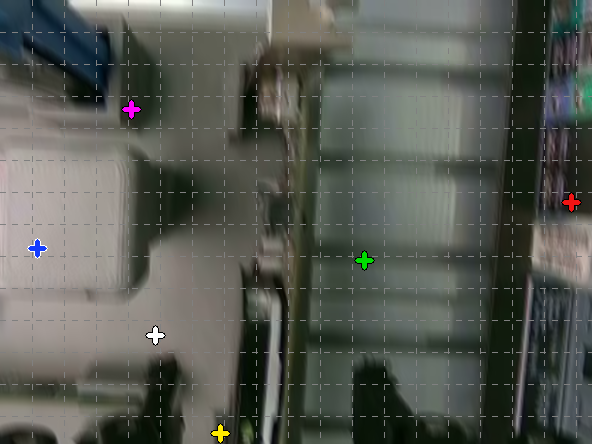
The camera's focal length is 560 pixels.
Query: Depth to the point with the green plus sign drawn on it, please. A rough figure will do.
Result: 255 mm from the camera.
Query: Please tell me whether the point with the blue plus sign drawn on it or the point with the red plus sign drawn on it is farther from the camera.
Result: The point with the red plus sign drawn on it is further away.
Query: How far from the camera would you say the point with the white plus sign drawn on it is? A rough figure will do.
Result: Maybe 242 mm.
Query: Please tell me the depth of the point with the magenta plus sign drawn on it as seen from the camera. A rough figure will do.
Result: It's about 209 mm away.
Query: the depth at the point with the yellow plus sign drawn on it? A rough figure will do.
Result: Roughly 234 mm from the viewpoint.
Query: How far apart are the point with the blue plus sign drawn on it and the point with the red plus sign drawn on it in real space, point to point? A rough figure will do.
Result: Best guess: 194 mm.
